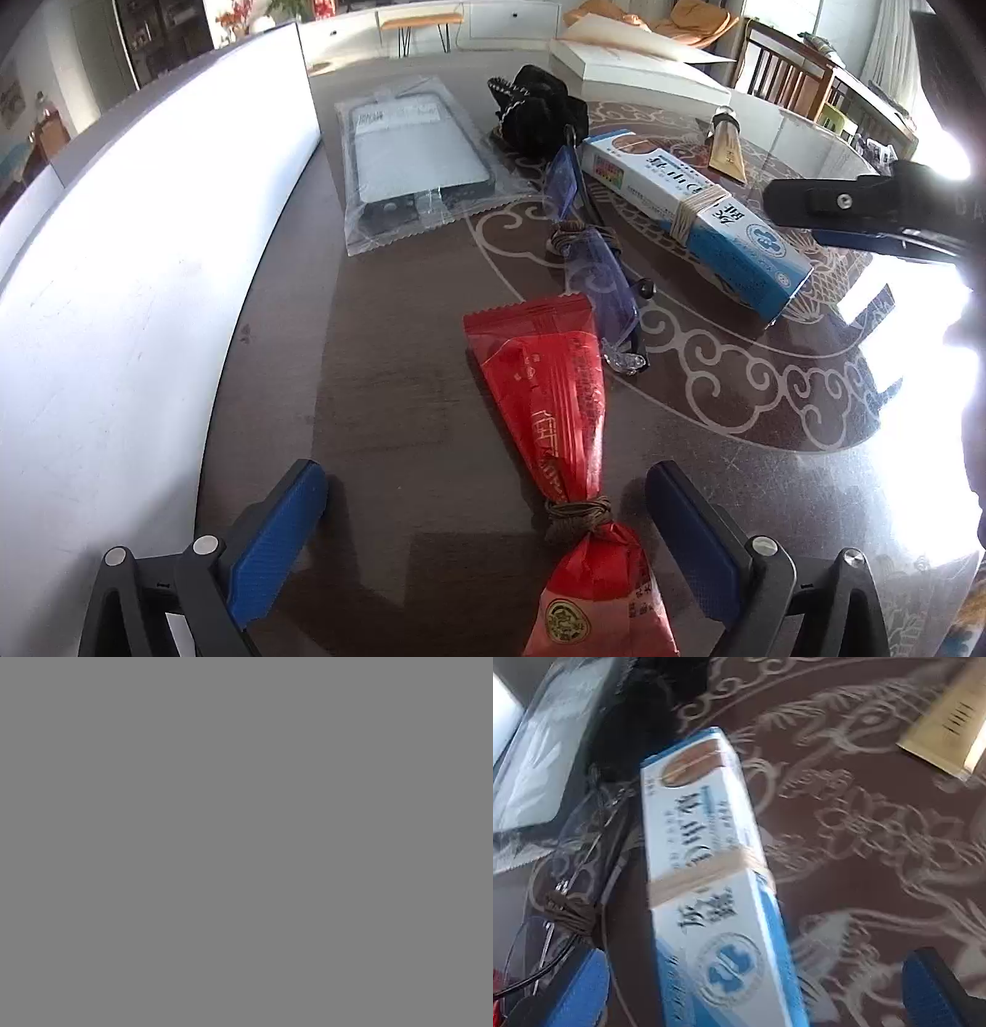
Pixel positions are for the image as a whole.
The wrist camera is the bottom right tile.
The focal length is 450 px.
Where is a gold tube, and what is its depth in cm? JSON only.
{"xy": [985, 696], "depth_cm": 22.4}
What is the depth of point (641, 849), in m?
0.26
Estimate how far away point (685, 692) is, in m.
0.29
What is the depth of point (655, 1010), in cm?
20.2
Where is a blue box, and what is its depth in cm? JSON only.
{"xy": [719, 908], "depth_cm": 18.3}
